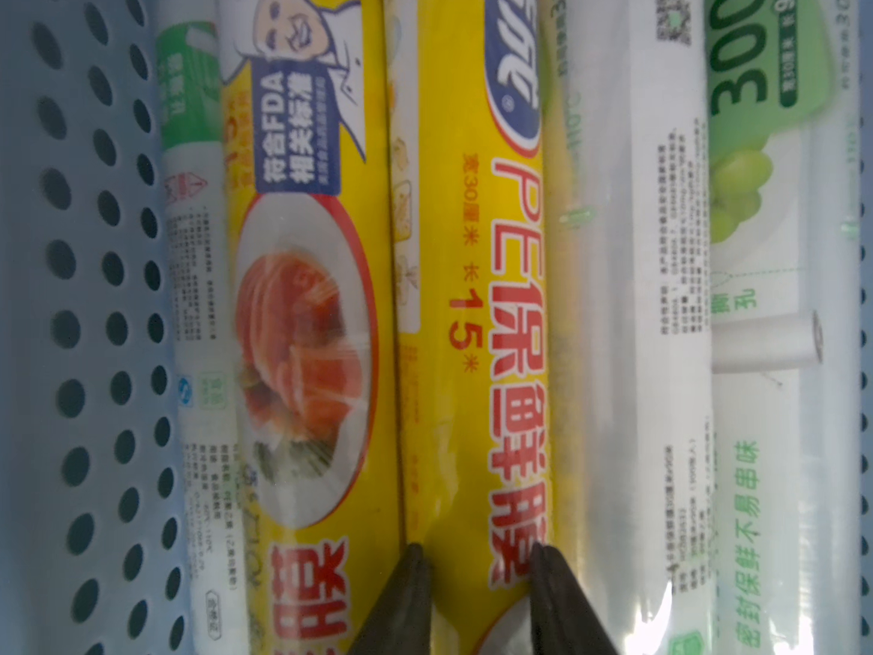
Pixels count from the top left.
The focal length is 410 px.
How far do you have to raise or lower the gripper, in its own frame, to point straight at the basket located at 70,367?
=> Up: 4.0 cm.
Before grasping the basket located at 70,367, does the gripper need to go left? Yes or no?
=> Yes.
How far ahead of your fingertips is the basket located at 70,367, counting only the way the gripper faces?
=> 2.0 cm.
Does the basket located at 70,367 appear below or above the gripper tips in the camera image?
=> Above.
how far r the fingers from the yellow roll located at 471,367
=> 4.7 cm.
